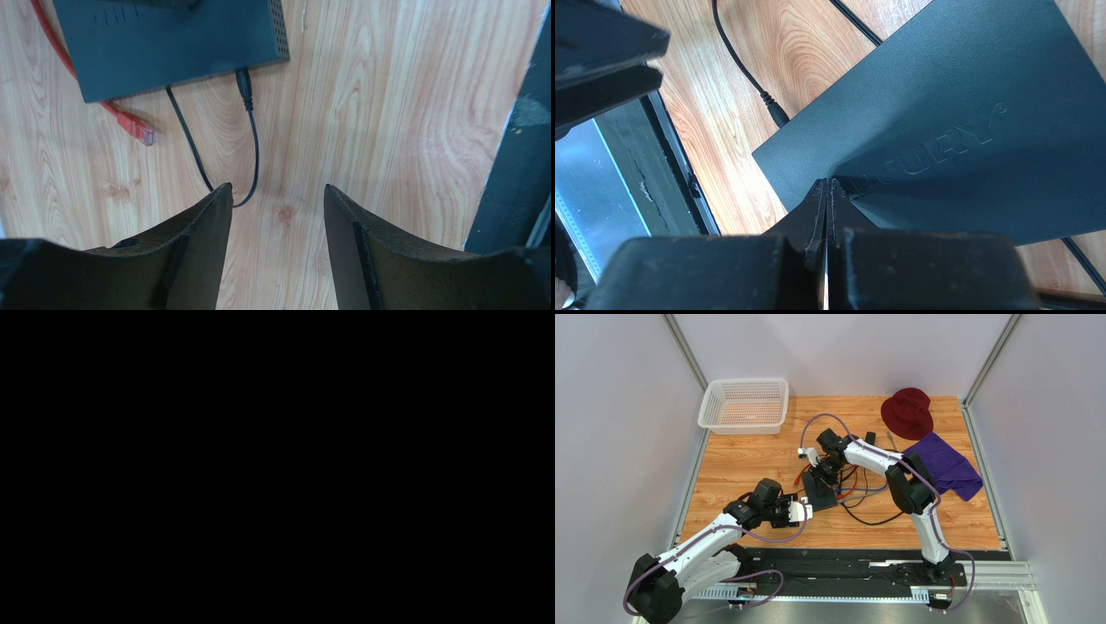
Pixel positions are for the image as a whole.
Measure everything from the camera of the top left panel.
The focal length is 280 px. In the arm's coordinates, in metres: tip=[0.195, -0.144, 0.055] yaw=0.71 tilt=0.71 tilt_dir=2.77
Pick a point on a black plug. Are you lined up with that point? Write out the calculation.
Black plug: pixel (244, 83)
Where the gripper would land if it went straight down: (304, 168)
Gap right in the image ≈ -0.034 m
Gap up in the image ≈ 0.057 m
Image right, in the arm's axes = (cos(yaw), sin(yaw)) = (cos(0.71), sin(0.71)) = (0.758, 0.652)
Image up, in the arm's axes = (-sin(yaw), cos(yaw)) = (-0.652, 0.758)
Move = gap right * image right + gap up * image up = -0.034 * (0.758, 0.652) + 0.057 * (-0.652, 0.758) = (-0.063, 0.021) m
Target = tip + move = (0.195, -0.144) + (-0.063, 0.021) = (0.132, -0.123) m
Length of the move = sqrt((-0.063)^2 + 0.021^2) = 0.066 m
Lined up (within 0.02 m)? 0.066 >= 0.02, so no
